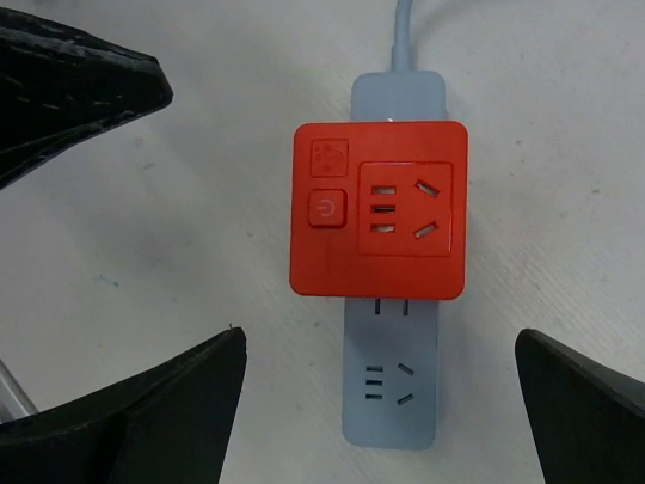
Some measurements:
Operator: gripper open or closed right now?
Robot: Open, fingers spread apart
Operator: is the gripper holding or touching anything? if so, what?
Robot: It isn't holding or touching anything.
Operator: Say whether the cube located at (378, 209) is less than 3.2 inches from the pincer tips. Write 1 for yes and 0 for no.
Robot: 1
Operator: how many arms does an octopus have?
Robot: Eight
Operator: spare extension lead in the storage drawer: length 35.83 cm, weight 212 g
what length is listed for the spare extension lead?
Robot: 35.83 cm
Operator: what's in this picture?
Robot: A red square power socket with a power button sits on top of a grey-blue power strip on a pale surface, with black gripper fingers at the edges.
